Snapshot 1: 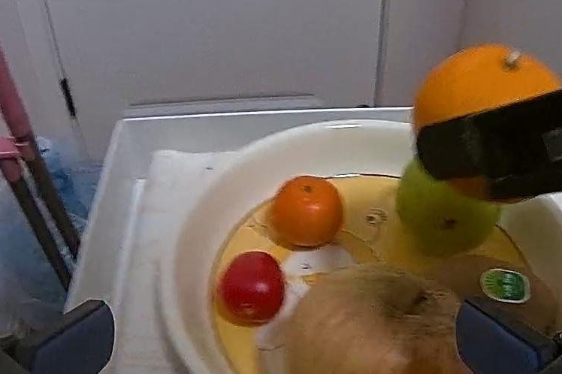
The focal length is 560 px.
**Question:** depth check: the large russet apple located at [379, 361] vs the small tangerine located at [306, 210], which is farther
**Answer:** The small tangerine is further.

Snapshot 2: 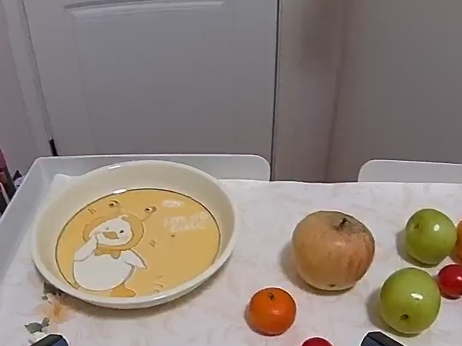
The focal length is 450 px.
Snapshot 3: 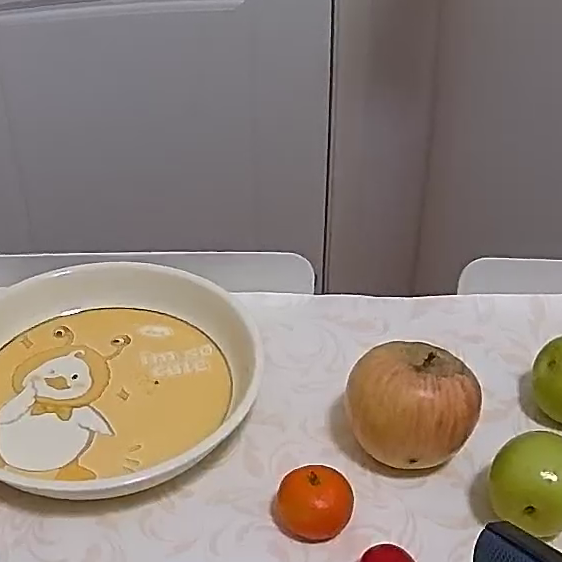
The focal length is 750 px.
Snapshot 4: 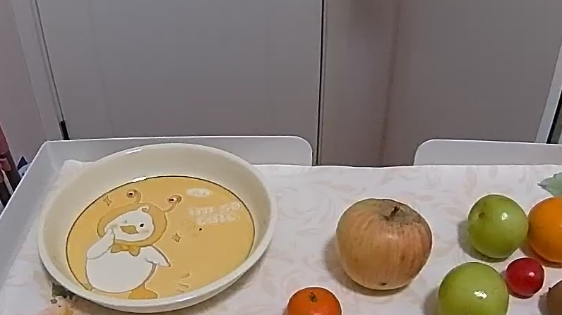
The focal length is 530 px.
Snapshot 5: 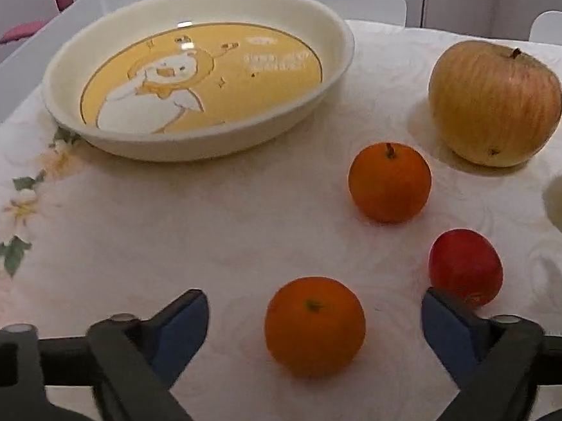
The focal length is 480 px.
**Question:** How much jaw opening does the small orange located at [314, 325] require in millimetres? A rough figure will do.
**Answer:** About 36 mm, judging by the image.

